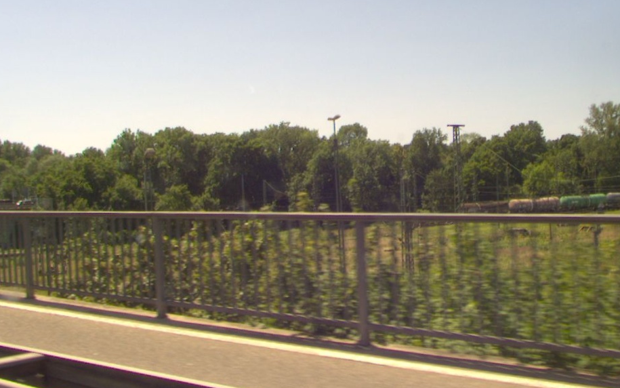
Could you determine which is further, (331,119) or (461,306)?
(331,119)

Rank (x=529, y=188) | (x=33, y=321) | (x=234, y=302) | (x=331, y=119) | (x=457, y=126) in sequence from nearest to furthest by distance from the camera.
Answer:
(x=234, y=302) → (x=33, y=321) → (x=331, y=119) → (x=529, y=188) → (x=457, y=126)

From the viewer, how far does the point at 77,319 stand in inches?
266

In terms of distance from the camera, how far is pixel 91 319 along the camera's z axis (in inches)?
267

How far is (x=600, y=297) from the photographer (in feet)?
15.2

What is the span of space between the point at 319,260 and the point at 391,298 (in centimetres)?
106

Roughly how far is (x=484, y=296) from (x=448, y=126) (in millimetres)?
60347

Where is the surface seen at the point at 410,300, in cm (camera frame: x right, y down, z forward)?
(88, 88, 571)

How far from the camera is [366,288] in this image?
5196mm

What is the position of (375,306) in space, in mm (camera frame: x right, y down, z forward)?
(615, 1003, 6163)

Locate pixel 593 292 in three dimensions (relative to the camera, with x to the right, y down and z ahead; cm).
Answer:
(231, 76, 528)

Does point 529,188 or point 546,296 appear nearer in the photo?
point 546,296

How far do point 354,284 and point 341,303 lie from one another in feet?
0.82

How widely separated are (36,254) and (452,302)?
4.95 m

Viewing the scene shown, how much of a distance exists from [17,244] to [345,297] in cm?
456

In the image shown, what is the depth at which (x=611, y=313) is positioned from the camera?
4.76 meters

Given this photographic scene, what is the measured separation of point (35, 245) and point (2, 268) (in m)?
0.83

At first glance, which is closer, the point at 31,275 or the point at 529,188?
the point at 31,275

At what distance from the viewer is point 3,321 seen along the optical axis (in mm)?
6896

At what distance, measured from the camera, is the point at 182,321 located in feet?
32.3

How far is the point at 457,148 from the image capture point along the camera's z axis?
210 ft

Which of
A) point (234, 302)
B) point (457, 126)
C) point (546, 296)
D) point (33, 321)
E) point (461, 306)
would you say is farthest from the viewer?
point (457, 126)

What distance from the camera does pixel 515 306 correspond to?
519 centimetres
